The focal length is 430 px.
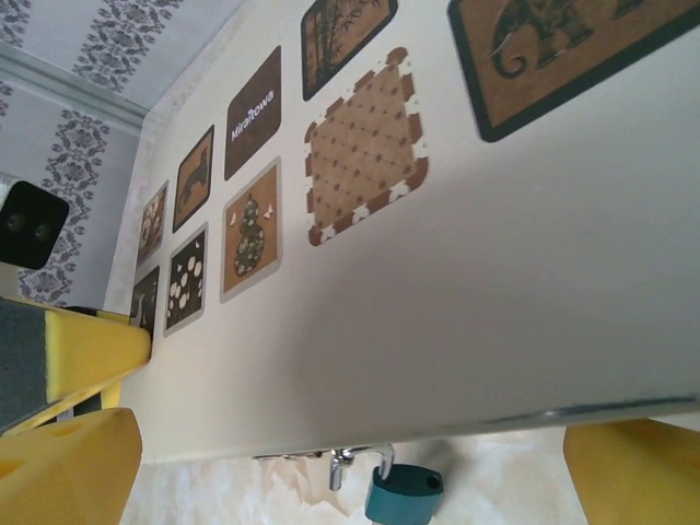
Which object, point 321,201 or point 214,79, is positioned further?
point 214,79

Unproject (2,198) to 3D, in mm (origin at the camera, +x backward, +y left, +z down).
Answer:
(-207, 169, -33)

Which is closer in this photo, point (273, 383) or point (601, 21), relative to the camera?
point (601, 21)

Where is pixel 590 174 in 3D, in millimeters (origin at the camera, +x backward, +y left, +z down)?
(-63, -35, -14)

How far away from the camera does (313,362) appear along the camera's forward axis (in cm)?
10.0

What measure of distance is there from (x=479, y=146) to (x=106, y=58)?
0.721 metres

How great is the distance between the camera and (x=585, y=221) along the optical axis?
0.062m

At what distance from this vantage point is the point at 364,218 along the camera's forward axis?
0.321 ft

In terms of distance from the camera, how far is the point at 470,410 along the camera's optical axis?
0.068m

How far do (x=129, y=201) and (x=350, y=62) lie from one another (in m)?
0.609

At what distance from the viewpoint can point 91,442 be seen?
78mm

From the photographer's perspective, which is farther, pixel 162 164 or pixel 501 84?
pixel 162 164

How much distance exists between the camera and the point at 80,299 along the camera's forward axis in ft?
2.156

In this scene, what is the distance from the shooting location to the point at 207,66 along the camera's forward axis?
0.500 metres

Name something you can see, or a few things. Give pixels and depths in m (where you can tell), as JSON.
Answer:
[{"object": "padlock", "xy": [404, 496]}, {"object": "white box", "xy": [492, 275], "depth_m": 0.071}]

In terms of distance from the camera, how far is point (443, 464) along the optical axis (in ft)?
0.540

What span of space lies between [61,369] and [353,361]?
0.435 feet

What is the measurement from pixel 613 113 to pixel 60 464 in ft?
0.335
